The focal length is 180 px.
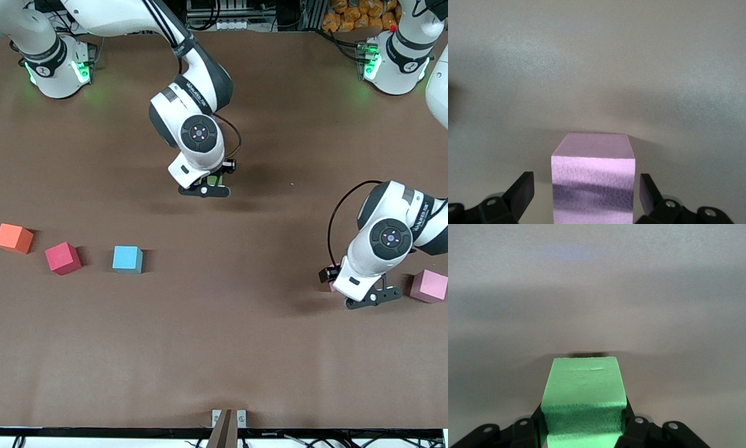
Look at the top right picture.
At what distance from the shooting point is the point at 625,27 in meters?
0.165

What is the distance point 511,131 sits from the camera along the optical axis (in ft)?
0.623

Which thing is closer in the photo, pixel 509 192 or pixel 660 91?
pixel 509 192

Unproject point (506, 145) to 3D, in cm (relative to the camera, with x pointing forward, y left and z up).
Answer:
(19.3, 9.8, -3.4)

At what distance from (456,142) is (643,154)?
0.663 feet

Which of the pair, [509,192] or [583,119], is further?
[583,119]

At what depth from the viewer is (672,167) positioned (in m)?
0.185

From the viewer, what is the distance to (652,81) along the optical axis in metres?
0.172

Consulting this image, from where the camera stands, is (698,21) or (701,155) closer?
(698,21)

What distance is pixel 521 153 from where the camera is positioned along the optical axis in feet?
0.634

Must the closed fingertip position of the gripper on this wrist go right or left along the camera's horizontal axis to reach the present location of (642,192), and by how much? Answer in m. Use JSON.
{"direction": "right", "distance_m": 0.045}

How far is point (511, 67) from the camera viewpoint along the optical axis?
17.8cm

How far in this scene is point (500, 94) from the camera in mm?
184

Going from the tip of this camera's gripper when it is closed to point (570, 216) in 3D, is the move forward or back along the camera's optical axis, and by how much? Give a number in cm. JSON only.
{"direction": "back", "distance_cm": 3.3}

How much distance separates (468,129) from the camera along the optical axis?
0.193 m

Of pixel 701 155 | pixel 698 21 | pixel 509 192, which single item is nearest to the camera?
pixel 509 192

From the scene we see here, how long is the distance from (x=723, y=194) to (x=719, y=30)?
0.162m

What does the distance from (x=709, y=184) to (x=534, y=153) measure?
186 mm

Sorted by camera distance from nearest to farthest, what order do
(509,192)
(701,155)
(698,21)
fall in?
1. (509,192)
2. (698,21)
3. (701,155)

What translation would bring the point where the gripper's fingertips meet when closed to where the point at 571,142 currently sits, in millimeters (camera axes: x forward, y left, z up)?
(-10, 13, 38)

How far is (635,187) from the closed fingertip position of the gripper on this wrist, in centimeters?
5.8

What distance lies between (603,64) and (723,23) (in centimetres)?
11.2

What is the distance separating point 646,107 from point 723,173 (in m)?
0.105

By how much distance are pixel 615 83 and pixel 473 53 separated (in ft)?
0.474

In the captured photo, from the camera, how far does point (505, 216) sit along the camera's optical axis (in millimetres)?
85

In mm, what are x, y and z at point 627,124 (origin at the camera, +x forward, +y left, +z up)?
(180, -29, -11)

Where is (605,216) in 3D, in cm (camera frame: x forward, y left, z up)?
(13.0, -0.5, -7.4)
